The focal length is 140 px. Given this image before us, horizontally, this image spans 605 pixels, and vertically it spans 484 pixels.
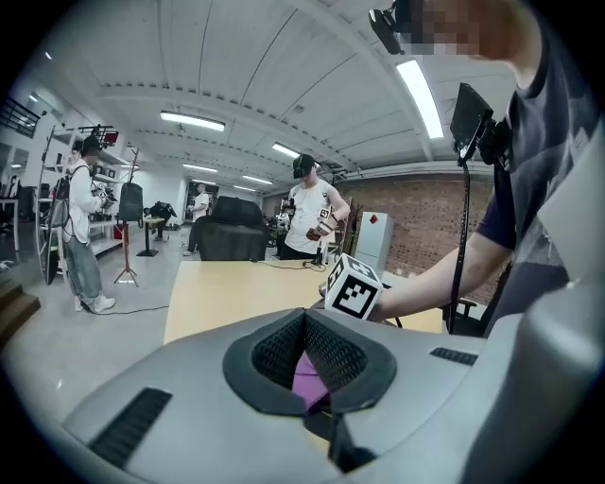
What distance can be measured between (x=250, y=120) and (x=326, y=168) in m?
2.47

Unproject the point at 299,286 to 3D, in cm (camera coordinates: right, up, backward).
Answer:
(-1.7, -22.2, -66.4)

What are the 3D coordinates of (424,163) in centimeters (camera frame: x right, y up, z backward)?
(231.0, 147.1, -200.5)

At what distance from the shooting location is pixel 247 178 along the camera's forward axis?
16.147 feet

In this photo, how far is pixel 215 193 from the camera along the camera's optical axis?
191.43 inches

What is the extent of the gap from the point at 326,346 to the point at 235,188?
6105 millimetres

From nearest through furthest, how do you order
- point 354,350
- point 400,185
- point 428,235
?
1. point 354,350
2. point 428,235
3. point 400,185

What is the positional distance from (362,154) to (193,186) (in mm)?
5880

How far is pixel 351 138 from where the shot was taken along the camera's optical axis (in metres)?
2.42

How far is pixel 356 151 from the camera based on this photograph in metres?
2.86

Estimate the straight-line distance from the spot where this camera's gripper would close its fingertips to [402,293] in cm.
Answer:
19.5

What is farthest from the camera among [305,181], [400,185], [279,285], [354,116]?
[400,185]

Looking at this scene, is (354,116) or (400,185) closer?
(354,116)

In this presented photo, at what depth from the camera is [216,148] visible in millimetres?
3209

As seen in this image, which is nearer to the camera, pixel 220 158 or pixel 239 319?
pixel 239 319

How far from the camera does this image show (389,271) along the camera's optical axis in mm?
2808

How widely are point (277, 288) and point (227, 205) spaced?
608 millimetres

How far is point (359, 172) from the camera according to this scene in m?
3.24

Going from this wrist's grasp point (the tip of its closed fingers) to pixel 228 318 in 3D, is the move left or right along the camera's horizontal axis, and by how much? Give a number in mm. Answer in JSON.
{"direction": "left", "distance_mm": 222}

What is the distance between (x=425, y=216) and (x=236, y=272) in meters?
3.26

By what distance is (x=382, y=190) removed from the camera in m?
3.05

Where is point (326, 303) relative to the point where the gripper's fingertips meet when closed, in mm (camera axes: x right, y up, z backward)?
(25, -35, -77)

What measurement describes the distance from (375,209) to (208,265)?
348.2 centimetres

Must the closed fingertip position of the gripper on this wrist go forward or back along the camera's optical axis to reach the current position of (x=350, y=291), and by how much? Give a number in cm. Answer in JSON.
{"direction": "forward", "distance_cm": 7.3}

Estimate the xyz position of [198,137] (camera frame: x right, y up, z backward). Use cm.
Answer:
(-268.3, 267.5, -271.9)

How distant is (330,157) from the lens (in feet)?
10.04

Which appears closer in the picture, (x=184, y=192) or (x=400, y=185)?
(x=400, y=185)
